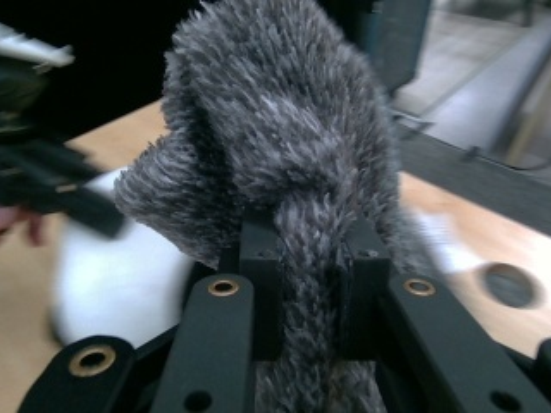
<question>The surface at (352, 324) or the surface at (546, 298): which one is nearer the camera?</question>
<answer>the surface at (352, 324)</answer>
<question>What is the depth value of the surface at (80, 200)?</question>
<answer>Estimated at 207mm.</answer>
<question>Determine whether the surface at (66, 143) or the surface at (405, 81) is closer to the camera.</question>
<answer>The nearer one is the surface at (66, 143).</answer>
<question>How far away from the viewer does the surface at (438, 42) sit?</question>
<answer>It's 2415mm away.</answer>
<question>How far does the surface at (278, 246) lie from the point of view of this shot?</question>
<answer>Roughly 80mm.</answer>
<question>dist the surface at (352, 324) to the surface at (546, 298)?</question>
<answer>About 338mm apart.</answer>
